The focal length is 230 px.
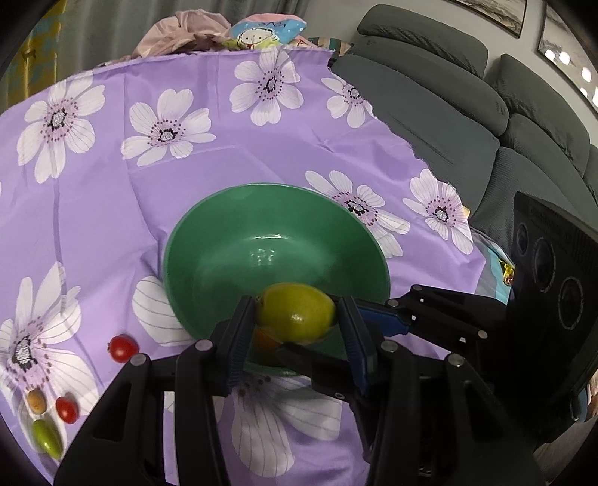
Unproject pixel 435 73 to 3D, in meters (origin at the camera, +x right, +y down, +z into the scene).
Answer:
(0.501, -0.635, 0.558)

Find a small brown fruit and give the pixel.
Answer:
(36, 401)

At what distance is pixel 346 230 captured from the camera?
10.29 inches

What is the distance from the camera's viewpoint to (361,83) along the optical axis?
2.023 ft

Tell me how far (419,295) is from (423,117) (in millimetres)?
675

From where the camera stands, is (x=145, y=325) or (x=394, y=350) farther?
(x=145, y=325)

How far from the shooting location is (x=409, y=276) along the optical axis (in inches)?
12.79

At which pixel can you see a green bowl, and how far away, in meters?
[224,239], 0.261 meters

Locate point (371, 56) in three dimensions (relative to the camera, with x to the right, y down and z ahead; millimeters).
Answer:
(285, -751, 655)

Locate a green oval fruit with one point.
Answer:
(46,437)

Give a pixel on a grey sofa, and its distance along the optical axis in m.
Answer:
[467,111], 0.537 m

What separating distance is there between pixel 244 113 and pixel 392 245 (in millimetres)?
519

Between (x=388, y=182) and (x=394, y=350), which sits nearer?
(x=394, y=350)

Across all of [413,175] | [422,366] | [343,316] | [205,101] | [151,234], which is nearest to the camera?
[422,366]

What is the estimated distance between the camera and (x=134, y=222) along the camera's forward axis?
0.254 metres

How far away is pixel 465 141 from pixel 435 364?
75.1 cm

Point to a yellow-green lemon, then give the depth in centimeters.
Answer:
(295, 312), 10.7 centimeters

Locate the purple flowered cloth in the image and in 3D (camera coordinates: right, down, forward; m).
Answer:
(111, 209), at (-0.290, -0.054, 0.262)

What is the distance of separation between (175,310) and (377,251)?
7.50 inches

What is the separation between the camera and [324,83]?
589 millimetres

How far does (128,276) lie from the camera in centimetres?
19.0

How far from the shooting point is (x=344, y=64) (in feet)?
2.131

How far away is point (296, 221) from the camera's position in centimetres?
28.9
